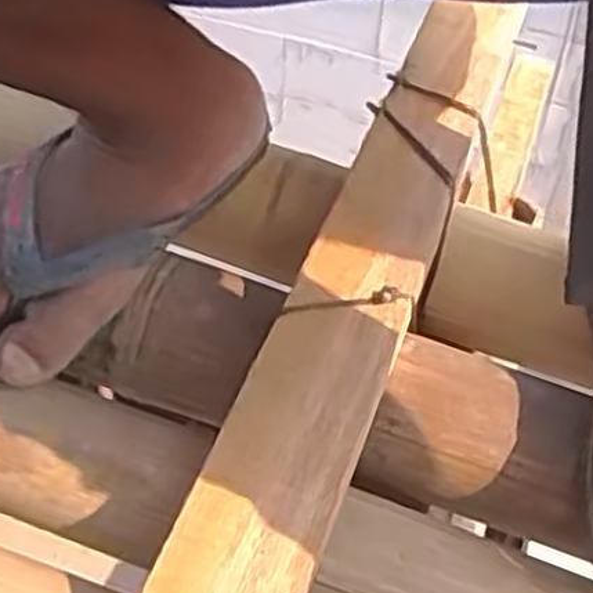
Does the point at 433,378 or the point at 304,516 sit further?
the point at 433,378

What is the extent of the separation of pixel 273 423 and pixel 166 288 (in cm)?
11.9

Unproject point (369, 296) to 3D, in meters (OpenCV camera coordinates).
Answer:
(0.035, 0.000, 0.452)

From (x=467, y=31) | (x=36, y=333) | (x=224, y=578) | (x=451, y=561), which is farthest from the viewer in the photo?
(x=467, y=31)

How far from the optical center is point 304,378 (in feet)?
1.393

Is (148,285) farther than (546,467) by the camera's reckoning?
Yes

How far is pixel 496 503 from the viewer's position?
0.445 meters

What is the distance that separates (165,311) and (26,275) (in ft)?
0.229

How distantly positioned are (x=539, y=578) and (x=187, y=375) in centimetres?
19.6

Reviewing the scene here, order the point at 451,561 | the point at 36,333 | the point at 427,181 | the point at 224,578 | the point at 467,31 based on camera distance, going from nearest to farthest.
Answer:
the point at 224,578
the point at 451,561
the point at 36,333
the point at 427,181
the point at 467,31

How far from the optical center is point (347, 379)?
426 millimetres

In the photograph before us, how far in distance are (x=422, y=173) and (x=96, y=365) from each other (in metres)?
0.196

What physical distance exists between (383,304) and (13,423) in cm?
18.0

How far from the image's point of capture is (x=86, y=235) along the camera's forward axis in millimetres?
470

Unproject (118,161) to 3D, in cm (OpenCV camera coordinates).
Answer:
(-8.7, -6.6, 48.6)

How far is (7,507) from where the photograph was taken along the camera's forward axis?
442 millimetres

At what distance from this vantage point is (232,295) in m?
0.498

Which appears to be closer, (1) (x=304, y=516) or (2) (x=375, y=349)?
(1) (x=304, y=516)

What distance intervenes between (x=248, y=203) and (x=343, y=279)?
0.359 ft

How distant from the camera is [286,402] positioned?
1.363ft

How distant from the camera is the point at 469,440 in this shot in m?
0.452

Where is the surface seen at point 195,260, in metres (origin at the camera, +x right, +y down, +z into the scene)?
(-0.052, -0.018, 0.510)

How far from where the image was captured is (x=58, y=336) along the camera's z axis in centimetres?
45.7
